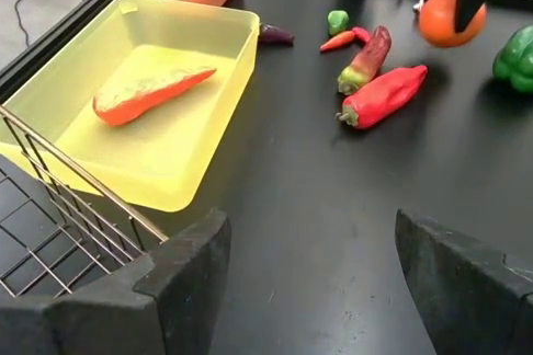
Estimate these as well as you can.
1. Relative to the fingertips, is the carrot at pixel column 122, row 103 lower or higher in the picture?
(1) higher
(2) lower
(1) higher
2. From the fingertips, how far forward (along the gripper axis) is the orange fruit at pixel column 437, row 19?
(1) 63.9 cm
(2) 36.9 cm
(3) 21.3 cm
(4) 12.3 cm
(2) 36.9 cm
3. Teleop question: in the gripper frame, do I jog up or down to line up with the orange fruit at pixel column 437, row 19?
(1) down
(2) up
(2) up
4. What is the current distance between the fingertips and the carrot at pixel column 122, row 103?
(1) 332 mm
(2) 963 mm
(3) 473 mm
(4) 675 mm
(1) 332 mm
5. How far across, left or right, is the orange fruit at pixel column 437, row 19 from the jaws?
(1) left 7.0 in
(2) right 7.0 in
(2) right 7.0 in
